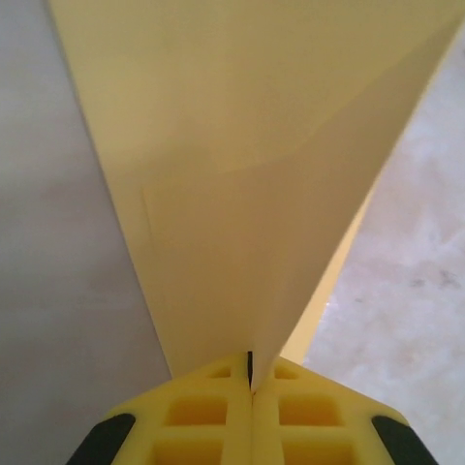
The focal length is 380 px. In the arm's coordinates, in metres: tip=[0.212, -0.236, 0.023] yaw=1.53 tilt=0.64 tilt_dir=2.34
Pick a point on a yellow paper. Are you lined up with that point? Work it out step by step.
Yellow paper: pixel (247, 120)
Going straight down, the gripper lands at: (235, 361)
Offset right in the picture: about 0.003 m
Offset up in the picture: about 0.066 m
Picture right, in the arm's axes = (cos(yaw), sin(yaw)) = (cos(1.53), sin(1.53)) = (0.041, 0.999)
Picture up, in the arm's axes = (-sin(yaw), cos(yaw)) = (-0.999, 0.041)
Move = offset right * picture right + offset up * picture up = 0.003 * (0.041, 0.999) + 0.066 * (-0.999, 0.041) = (-0.066, 0.006) m
Goal = tip + move = (0.212, -0.236) + (-0.066, 0.006) = (0.146, -0.230) m
Distance to move = sqrt((-0.066)^2 + 0.006^2) = 0.066 m
Lined up (within 0.02 m)? 0.066 >= 0.02, so no
